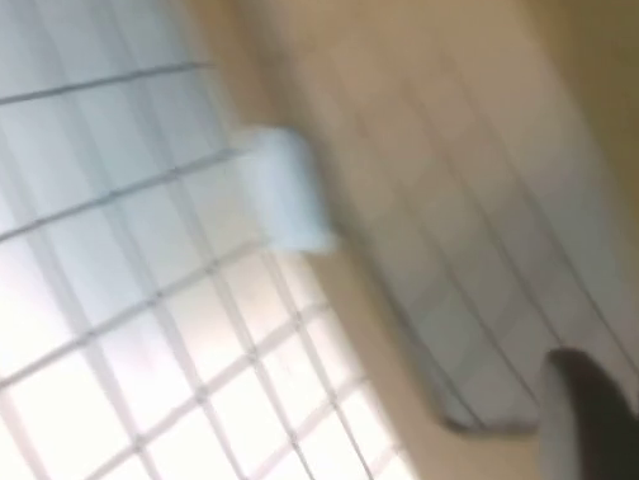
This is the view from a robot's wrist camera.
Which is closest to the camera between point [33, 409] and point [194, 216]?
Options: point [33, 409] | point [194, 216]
point [33, 409]
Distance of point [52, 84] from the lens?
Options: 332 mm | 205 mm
332 mm
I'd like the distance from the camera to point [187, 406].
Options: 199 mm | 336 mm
336 mm
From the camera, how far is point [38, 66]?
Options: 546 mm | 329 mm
329 mm
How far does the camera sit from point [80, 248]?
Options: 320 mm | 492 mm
320 mm
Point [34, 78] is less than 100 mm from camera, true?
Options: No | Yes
No
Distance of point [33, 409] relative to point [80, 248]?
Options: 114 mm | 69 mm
69 mm
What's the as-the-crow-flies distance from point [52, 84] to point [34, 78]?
8 mm
